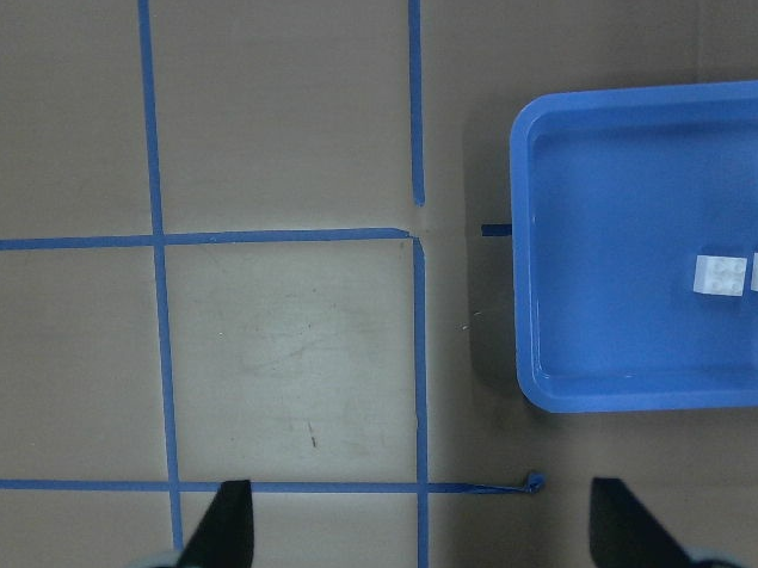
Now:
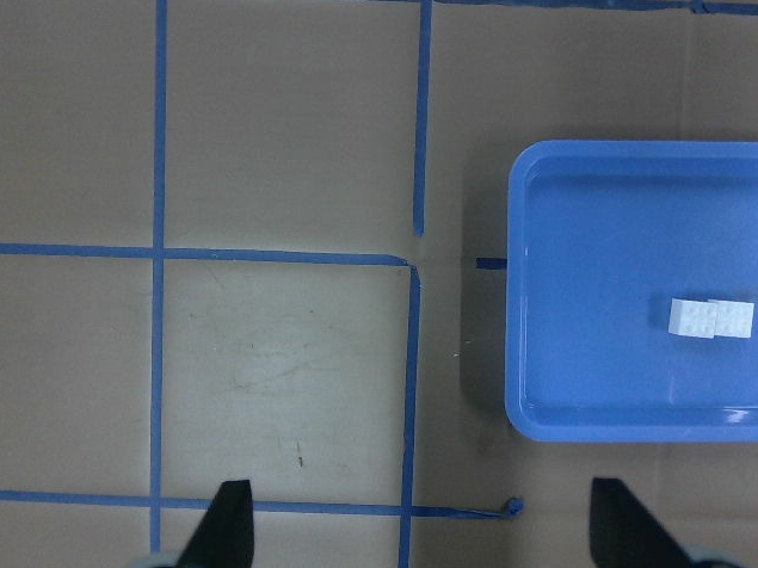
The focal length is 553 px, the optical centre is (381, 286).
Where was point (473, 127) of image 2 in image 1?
[470, 86]
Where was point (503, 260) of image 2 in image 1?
[508, 226]
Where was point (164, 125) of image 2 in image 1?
[153, 110]
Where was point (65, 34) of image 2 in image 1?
[50, 24]
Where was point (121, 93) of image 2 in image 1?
[109, 80]
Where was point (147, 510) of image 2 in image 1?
[166, 494]
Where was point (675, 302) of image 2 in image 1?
[700, 259]
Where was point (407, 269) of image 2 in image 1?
[409, 241]
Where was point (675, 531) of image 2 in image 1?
[707, 501]
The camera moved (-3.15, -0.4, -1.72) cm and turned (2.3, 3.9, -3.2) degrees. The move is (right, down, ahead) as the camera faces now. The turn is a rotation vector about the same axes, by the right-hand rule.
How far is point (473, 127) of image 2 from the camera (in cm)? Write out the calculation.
Match in image 1: (470, 86)
Lens distortion: small
Without the rotation = (470, 86) rotated by (-2.3, -3.9, 3.2) degrees = (441, 117)
Disparity in x = 441 - 473 = -32 px
Pixels from centre = 441 - 381 = 60 px
Depth = (focal length * move right - pixels from centre * move ahead) / disparity = (553 * (-3.15) - 60 * (-1.72)) / (-32) = (-1741.95 - (-103.2)) / (-32) = -1638.75 / (-32) = 51.2 cm
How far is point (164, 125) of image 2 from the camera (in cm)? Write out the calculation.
Match in image 1: (153, 110)
Lens distortion: small
Without the rotation = (153, 110) rotated by (-2.3, -3.9, 3.2) degrees = (121, 116)
Disparity in x = 121 - 164 = -43 px
Pixels from centre = 121 - 381 = -260 px
Depth = (focal length * move right - pixels from centre * move ahead) / disparity = (553 * (-3.15) - (-260) * (-1.72)) / (-43) = (-1741.95 - 447.2) / (-43) = -2189.15 / (-43) = 50.9 cm
